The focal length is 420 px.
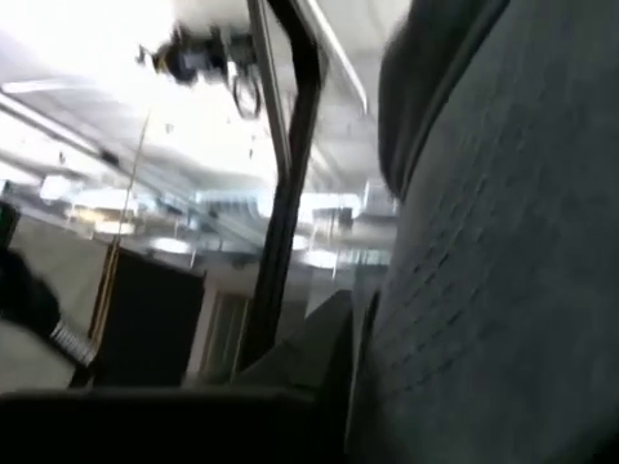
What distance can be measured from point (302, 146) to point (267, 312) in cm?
27.3

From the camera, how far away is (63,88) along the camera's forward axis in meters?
3.232

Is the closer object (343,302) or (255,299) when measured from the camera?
(343,302)

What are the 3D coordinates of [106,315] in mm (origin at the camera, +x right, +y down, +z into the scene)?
(-1079, 445, 2315)

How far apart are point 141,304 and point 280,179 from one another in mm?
2199

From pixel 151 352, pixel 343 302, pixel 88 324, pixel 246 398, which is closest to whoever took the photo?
pixel 246 398

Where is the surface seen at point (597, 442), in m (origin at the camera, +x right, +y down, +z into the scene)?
(0.030, 0.022, 0.041)

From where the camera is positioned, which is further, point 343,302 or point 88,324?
point 88,324

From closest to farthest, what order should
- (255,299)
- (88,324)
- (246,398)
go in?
(246,398)
(255,299)
(88,324)

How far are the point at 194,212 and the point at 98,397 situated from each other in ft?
15.315

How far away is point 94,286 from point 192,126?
157.4 centimetres

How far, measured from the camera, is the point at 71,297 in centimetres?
220.5

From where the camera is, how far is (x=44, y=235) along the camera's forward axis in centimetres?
212.1

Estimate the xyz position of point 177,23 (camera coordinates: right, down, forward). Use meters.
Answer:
(-0.788, -1.252, 2.568)

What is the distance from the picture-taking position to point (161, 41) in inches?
106.52

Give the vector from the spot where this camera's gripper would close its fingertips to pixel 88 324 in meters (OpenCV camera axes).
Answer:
(-1.172, 0.464, 2.166)

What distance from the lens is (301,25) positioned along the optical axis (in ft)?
2.176

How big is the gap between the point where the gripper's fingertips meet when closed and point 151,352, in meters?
2.812

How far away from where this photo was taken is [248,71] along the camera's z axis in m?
2.656

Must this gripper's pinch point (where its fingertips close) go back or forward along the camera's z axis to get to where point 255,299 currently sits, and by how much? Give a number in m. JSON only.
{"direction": "forward", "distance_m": 0.533}

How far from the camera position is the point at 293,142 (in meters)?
0.687

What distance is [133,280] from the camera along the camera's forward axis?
2544 millimetres

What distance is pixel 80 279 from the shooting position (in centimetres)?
226.1

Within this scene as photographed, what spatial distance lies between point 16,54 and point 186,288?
194.0cm

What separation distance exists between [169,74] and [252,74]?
621mm
